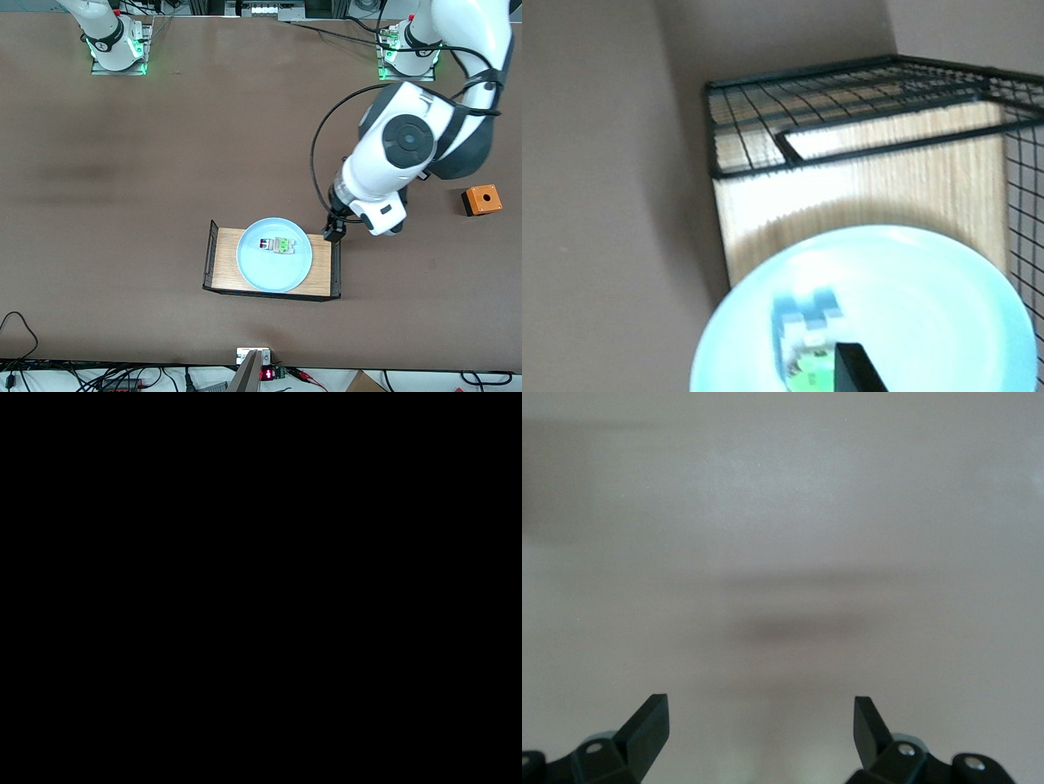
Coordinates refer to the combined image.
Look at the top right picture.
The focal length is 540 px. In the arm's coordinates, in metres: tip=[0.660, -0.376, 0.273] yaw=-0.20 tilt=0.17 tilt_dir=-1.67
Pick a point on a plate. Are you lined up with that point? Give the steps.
Plate: at (931, 342)
Where the gripper would land: (692, 141)
Gap right in the image ≈ 0.134 m
Gap up in the image ≈ -0.081 m
Image right, in the arm's axes = (cos(yaw), sin(yaw)) = (cos(-0.20), sin(-0.20)) = (0.980, -0.199)
Image up, in the arm's axes = (-sin(yaw), cos(yaw)) = (0.199, 0.980)
Move = gap right × image right + gap up × image up = 0.134 × (0.980, -0.199) + (-0.081) × (0.199, 0.980) = (0.115, -0.106) m
New position = tip + move = (0.660, -0.376) + (0.115, -0.106) = (0.775, -0.482) m
Length of the move = √(0.115² + (-0.106)²) = 0.156 m
Lined up (within 0.02 m)? 0.156 ≥ 0.02, so no
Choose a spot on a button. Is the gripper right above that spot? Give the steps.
Button: at (808, 384)
Where the gripper would land: (692, 141)
Gap right in the image ≈ 0.059 m
Gap up in the image ≈ -0.082 m
Image right, in the arm's axes = (cos(yaw), sin(yaw)) = (cos(-0.20), sin(-0.20)) = (0.980, -0.199)
Image up, in the arm's axes = (-sin(yaw), cos(yaw)) = (0.199, 0.980)
Move = gap right × image right + gap up × image up = 0.059 × (0.980, -0.199) + (-0.082) × (0.199, 0.980) = (0.042, -0.092) m
New position = tip + move = (0.660, -0.376) + (0.042, -0.092) = (0.702, -0.468) m
Length of the move = √(0.042² + (-0.092)²) = 0.101 m
Lined up (within 0.02 m)? 0.101 ≥ 0.02, so no
